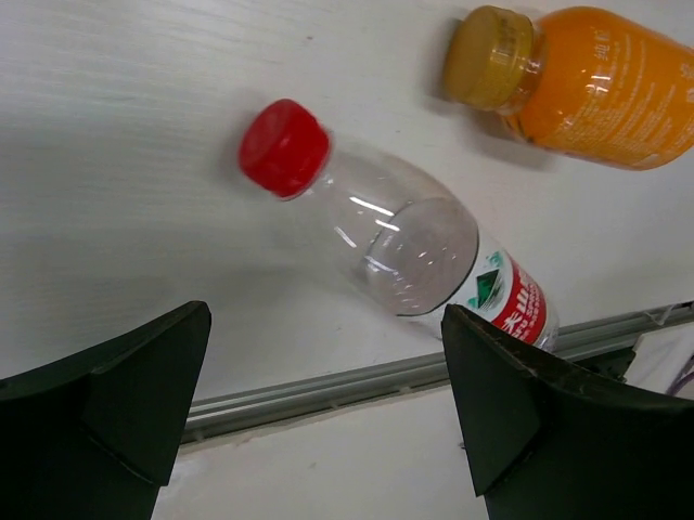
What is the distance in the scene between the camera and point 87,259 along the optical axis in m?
0.17

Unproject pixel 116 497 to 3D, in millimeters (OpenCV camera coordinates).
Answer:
(-48, 51, 91)

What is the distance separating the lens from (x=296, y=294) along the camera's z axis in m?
0.23

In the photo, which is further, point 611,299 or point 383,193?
point 611,299

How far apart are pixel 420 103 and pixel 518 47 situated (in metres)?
0.05

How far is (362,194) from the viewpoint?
167 mm

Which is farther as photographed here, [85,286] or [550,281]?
[550,281]

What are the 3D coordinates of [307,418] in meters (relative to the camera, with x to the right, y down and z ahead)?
(-0.021, 0.101, 0.278)

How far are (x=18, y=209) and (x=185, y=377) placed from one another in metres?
0.09

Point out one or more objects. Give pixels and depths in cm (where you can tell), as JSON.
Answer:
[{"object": "stubby orange bottle", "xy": [591, 80], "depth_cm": 17.5}, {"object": "clear red-capped plastic bottle", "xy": [405, 244]}]

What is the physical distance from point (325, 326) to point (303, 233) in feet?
0.21

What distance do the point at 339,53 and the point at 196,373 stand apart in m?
0.14

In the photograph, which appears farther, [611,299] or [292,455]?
[611,299]

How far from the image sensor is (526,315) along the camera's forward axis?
0.23 m

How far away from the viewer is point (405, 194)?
17.3 cm

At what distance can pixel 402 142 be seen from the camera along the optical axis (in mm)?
212

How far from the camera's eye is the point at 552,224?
306mm

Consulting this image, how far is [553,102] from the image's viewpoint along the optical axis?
181 millimetres
